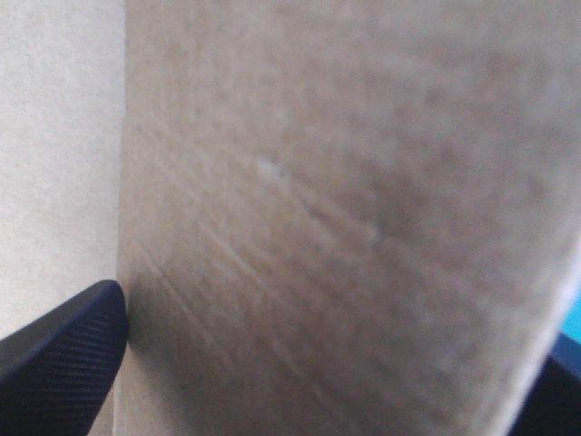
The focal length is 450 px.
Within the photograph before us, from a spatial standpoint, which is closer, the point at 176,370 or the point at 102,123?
the point at 176,370

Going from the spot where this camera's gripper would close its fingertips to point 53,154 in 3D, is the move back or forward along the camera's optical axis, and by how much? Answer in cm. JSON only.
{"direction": "forward", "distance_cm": 3.0}

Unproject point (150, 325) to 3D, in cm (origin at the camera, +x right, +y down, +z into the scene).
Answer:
(-3.6, 3.3, 11.6)

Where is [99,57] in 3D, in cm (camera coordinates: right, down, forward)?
(-5.9, -4.3, 14.0)

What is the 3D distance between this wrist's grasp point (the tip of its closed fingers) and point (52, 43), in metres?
0.110

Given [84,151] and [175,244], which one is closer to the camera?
[175,244]

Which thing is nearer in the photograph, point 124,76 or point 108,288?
point 108,288

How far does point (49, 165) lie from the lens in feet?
0.504

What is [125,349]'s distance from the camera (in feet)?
0.435

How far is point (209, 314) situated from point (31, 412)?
0.035 m

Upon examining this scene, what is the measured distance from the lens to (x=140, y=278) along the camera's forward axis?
123mm

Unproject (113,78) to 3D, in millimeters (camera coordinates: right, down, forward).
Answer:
(-55, -37, 142)

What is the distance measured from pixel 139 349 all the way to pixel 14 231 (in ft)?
0.247

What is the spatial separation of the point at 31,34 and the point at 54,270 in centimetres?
8.3

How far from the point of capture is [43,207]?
0.159 metres

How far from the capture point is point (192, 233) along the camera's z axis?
93mm

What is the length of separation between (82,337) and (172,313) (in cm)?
1.9

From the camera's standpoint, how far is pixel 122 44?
0.138 metres

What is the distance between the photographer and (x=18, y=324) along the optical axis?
0.178 meters

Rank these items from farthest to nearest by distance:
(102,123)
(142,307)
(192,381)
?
(102,123), (142,307), (192,381)

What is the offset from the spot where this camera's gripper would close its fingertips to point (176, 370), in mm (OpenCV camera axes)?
(-27, 8, -19)

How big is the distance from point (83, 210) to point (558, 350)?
146 millimetres

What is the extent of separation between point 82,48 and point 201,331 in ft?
0.322

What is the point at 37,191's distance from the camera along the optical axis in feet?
0.516

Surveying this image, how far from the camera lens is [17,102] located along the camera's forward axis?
14.7cm

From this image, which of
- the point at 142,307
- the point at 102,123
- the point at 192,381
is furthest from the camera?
the point at 102,123
